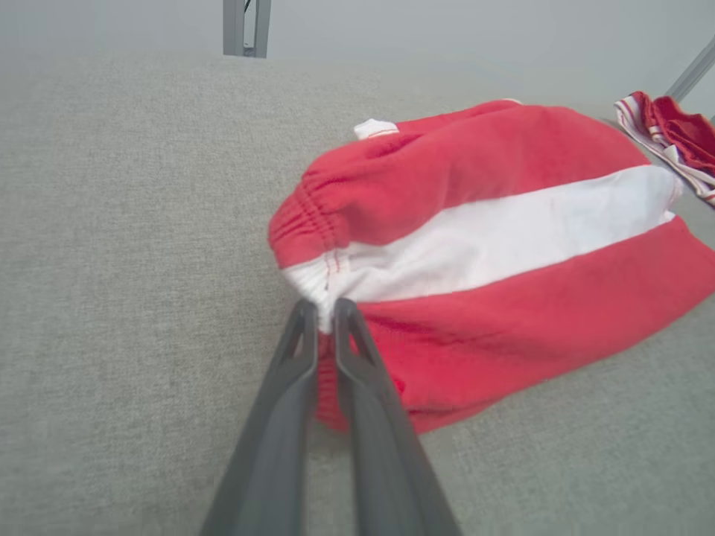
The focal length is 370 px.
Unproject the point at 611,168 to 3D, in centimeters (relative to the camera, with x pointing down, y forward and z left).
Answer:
(-5.4, 20.7, -13.8)

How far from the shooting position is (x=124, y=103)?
220 mm

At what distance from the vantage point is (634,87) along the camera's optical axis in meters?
0.880

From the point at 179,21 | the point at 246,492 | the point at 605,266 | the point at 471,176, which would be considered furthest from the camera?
the point at 179,21

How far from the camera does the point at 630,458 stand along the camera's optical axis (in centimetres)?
15.6

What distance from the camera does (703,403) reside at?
7.32 inches

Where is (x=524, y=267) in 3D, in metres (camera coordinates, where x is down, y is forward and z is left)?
(0.000, 0.154, -0.068)

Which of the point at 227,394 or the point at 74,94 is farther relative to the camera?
the point at 74,94

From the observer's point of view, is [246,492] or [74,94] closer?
[246,492]

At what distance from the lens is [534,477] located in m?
0.138

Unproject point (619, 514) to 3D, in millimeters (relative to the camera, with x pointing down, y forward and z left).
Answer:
(97, 141, -103)

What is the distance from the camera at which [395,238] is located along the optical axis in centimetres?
11.7

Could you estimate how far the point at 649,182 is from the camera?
21.5cm

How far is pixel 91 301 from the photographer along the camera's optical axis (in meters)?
0.129

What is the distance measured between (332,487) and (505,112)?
0.167m

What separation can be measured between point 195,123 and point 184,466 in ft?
0.639

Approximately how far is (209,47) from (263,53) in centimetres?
8.7

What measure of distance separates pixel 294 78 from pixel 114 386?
27.5 centimetres

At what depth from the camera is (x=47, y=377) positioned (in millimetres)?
109

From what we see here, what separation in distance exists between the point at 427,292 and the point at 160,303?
0.330 feet

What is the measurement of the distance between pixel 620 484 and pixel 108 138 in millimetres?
295

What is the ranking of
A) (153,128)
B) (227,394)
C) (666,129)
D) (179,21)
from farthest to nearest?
1. (179,21)
2. (666,129)
3. (153,128)
4. (227,394)

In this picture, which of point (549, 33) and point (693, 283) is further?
point (549, 33)
